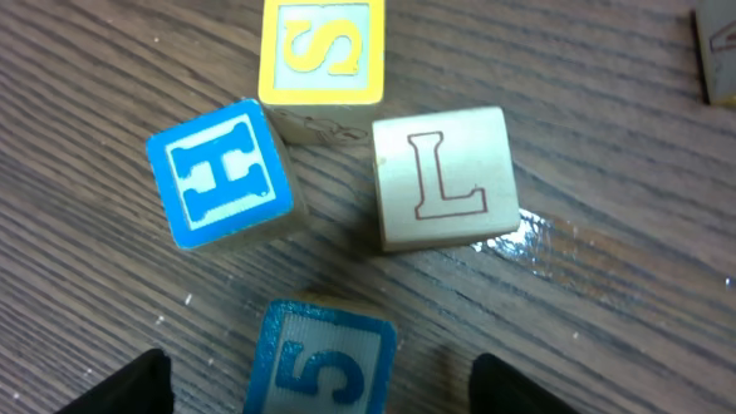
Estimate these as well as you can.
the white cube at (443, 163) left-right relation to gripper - Right
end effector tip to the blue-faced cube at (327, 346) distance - 0.010 meters
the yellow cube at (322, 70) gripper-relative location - Left 0.002 meters / up 0.064 meters / forward 0.034 meters
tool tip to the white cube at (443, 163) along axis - 0.019 meters
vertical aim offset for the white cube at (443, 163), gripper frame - Up 0.045 meters
